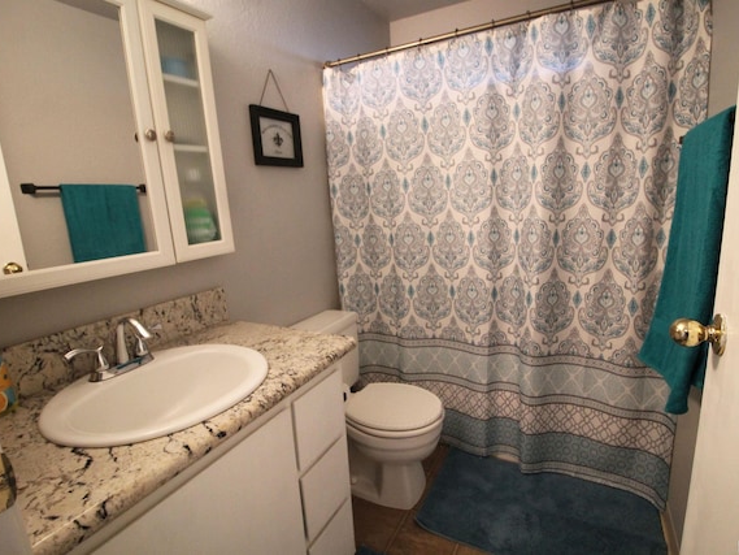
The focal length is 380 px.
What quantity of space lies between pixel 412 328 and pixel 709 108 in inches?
54.6

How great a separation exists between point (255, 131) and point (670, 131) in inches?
60.1

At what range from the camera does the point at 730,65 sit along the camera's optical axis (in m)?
1.03

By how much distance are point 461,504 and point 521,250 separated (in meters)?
1.10

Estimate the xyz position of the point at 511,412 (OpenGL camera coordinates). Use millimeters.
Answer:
(671, -640, -1799)

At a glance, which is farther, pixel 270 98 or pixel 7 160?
pixel 270 98

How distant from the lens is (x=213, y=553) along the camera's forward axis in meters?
0.78

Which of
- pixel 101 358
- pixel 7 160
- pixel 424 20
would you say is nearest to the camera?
pixel 7 160

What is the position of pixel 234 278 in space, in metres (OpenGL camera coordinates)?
(-0.53, 0.00, -1.50)

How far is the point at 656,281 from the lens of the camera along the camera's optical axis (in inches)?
55.7

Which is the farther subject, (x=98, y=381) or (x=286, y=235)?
(x=286, y=235)

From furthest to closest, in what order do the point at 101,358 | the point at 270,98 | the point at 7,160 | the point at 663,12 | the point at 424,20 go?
the point at 424,20, the point at 270,98, the point at 663,12, the point at 101,358, the point at 7,160

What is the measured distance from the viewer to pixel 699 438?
703 millimetres

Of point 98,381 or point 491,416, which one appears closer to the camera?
point 98,381

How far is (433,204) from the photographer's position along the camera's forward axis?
1.75 m

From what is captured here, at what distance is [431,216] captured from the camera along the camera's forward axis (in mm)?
1761

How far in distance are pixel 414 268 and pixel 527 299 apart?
53 cm

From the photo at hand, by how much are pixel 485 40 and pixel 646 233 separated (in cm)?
97

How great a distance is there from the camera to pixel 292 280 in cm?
179

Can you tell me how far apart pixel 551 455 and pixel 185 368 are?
1.62 m

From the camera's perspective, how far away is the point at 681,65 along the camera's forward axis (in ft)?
4.18

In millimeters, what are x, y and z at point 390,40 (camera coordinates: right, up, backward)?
(134, 1521, -2451)

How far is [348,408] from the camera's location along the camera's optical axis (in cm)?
162
